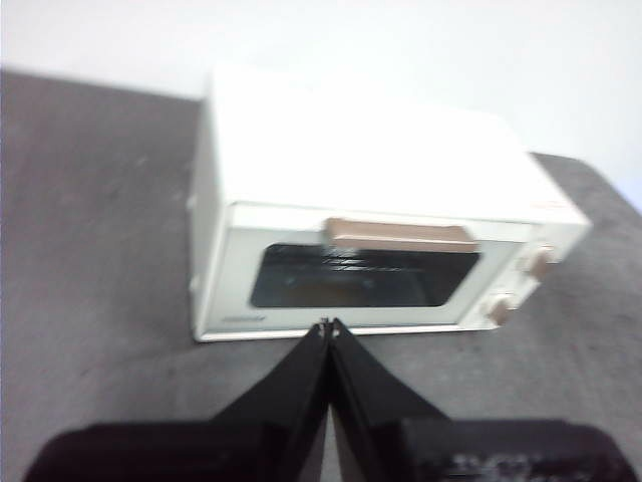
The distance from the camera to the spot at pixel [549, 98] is 938 mm.
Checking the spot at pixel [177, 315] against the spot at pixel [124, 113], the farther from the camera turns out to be the spot at pixel [124, 113].
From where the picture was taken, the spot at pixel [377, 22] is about 753 mm away.
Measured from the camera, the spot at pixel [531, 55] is 856 mm away.
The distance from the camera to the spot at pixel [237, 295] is 409 mm.
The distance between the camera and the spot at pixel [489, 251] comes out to 438 mm.
